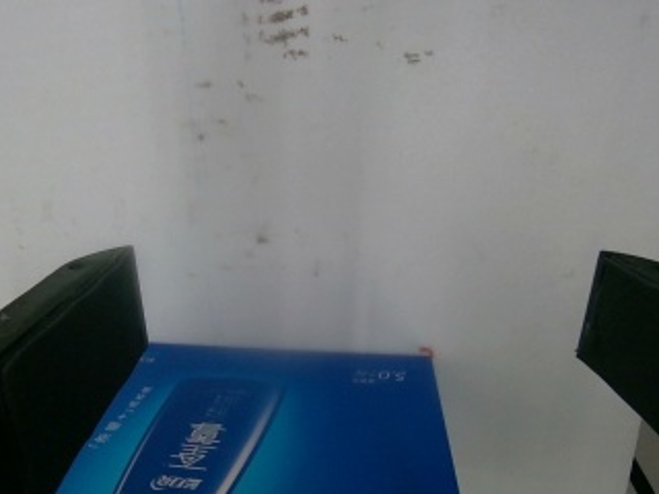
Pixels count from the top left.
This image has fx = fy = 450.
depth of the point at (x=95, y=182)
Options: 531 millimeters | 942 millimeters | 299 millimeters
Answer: 299 millimeters
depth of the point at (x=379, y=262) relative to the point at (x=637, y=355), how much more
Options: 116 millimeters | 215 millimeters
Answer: 215 millimeters
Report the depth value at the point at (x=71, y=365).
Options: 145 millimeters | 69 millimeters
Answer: 69 millimeters
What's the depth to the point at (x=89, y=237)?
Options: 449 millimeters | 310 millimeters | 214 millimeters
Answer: 310 millimeters
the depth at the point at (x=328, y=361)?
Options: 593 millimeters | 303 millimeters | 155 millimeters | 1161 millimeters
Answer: 303 millimeters
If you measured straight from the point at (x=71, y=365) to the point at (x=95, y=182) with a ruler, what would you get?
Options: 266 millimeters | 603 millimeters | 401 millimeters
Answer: 266 millimeters
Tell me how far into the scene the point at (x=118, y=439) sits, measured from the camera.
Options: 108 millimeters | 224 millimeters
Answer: 224 millimeters
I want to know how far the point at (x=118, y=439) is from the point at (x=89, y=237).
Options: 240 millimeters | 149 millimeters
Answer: 149 millimeters
